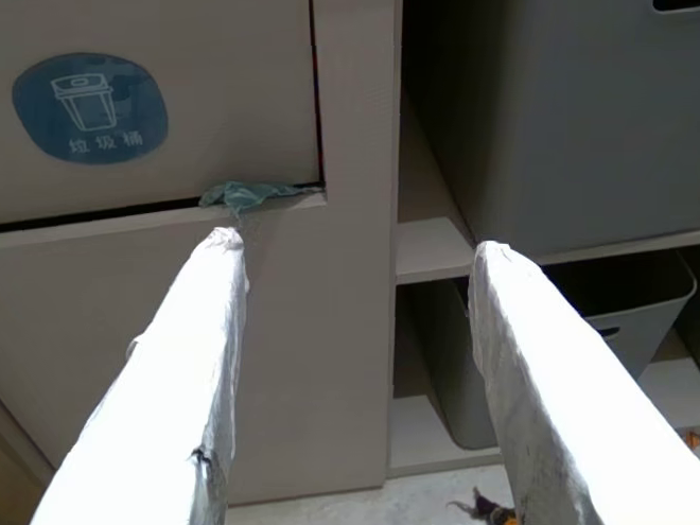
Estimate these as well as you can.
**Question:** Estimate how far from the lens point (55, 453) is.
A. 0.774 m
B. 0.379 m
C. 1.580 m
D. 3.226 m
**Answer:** A. 0.774 m

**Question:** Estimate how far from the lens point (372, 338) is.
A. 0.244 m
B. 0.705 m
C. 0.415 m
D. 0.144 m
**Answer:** B. 0.705 m

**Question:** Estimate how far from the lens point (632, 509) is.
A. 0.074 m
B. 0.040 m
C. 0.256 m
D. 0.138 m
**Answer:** A. 0.074 m

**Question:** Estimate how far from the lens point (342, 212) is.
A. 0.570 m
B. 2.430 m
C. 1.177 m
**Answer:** A. 0.570 m

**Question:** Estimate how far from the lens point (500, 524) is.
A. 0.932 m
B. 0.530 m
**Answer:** A. 0.932 m

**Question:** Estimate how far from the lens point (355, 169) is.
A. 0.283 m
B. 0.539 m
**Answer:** B. 0.539 m

